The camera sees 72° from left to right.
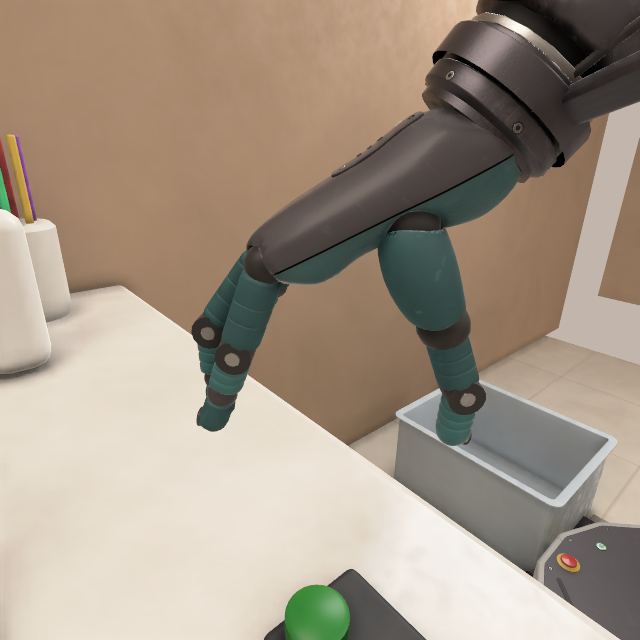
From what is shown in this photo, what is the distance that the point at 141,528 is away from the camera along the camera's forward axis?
0.367 metres

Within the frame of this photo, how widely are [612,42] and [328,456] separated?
403 mm

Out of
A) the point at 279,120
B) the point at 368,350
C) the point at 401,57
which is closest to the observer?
the point at 279,120

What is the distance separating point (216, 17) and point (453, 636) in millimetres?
1148

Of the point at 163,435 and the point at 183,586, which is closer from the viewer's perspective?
the point at 183,586

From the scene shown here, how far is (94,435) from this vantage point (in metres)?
0.482

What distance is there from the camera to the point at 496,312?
89.83 inches

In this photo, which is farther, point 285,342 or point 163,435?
point 285,342

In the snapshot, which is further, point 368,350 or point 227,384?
point 368,350

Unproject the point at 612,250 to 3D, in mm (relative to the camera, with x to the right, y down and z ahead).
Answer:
(2333, -554, 3486)

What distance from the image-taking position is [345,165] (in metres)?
0.170

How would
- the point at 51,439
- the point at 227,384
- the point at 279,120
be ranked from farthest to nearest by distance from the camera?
the point at 279,120 → the point at 51,439 → the point at 227,384

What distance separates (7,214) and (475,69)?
60.1cm

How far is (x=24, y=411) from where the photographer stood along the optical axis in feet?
1.714

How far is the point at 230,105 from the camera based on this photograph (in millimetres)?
1039

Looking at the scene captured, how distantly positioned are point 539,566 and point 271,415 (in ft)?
2.767

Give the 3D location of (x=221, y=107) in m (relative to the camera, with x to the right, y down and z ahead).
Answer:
(-0.231, -0.499, 1.027)

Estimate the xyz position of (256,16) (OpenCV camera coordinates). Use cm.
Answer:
(-14.8, -70.7, 101.8)

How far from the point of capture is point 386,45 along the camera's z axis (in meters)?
1.293

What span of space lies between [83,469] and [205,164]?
802mm

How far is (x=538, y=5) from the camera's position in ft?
0.451

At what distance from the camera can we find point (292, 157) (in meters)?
1.194

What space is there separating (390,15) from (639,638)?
1611mm
